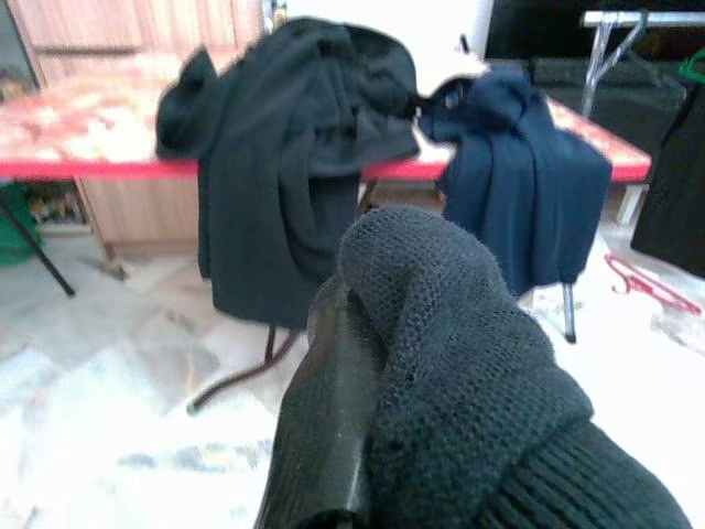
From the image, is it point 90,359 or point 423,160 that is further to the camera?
point 90,359

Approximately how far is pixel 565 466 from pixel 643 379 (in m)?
1.369

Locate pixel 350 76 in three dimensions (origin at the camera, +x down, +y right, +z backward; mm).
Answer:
(-221, -5, -535)

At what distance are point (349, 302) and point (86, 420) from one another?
1.218 metres

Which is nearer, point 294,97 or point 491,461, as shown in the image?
point 491,461

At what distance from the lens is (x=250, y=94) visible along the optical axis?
1.525 ft

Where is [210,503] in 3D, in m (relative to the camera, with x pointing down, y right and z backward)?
(0.485, -0.291, -0.907)

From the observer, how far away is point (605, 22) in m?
1.058

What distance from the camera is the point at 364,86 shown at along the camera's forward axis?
0.540m

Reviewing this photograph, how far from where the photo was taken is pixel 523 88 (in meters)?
0.505

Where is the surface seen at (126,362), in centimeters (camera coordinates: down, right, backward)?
(26.7, -61.6, -121.1)

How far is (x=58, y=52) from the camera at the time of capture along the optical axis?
1.201 meters

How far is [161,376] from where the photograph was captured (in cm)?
117.2

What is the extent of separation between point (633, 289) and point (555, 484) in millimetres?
1724

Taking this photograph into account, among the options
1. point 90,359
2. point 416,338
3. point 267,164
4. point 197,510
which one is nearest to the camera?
point 416,338

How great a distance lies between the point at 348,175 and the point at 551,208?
0.755 ft

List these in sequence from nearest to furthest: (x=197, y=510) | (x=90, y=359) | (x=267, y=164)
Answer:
(x=267, y=164) → (x=197, y=510) → (x=90, y=359)

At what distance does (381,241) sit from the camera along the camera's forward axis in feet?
0.244

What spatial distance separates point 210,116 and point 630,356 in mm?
1288

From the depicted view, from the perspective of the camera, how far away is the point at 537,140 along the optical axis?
49.6 centimetres

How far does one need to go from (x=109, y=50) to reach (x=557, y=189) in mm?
1231

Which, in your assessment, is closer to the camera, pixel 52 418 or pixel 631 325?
pixel 52 418

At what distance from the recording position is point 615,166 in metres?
0.520
